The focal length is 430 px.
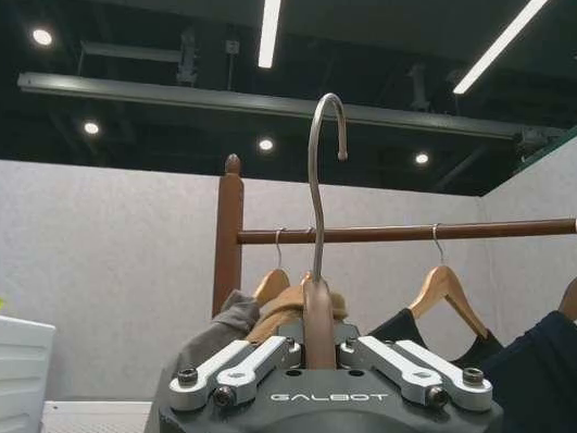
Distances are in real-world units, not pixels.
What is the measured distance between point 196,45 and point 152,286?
3041 millimetres

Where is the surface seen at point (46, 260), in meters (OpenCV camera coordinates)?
(-1.211, 0.220, 2.115)

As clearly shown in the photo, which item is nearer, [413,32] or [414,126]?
[413,32]

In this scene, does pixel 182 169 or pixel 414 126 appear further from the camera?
pixel 182 169

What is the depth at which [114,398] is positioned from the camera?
1.888m

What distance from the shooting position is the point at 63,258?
6.993ft

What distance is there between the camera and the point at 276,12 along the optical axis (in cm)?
314.5

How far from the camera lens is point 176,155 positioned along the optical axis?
5817 mm

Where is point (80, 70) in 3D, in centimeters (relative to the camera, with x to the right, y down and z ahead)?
(-197.8, -139.2, 410.4)

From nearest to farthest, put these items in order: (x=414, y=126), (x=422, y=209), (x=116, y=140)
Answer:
(x=422, y=209) → (x=414, y=126) → (x=116, y=140)

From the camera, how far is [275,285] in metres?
0.660

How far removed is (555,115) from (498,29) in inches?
79.05

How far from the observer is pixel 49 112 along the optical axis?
4.782m

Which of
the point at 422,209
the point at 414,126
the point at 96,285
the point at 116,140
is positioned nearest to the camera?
the point at 96,285

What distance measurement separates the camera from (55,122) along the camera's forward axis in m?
4.833

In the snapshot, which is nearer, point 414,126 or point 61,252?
point 61,252

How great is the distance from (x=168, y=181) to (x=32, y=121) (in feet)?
13.706

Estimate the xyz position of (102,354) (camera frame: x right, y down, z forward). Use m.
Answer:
(-0.892, 0.660, 2.013)

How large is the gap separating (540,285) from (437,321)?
1.797 feet

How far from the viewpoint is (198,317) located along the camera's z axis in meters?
2.135

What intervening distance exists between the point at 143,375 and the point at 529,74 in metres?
4.537

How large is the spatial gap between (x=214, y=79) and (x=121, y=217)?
3.005 m

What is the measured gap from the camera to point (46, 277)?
6.849 ft
